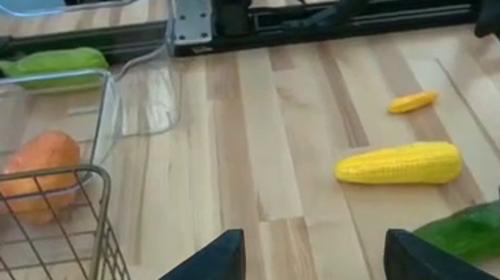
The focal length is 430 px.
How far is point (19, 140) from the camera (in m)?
0.506
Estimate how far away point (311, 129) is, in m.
0.494
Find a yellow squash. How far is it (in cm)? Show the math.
Position in the image: (398, 162)
Opposite edges: (335, 163), (463, 163)
Apparent span = 463 − 335 = 128 px
True span ≈ 12.1 cm
Depth = focal length × true span ÷ apparent span = 430 × 12.1 ÷ 128 = 40.6 cm
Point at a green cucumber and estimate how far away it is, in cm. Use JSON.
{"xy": [471, 232], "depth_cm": 35.5}
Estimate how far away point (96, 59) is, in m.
0.542
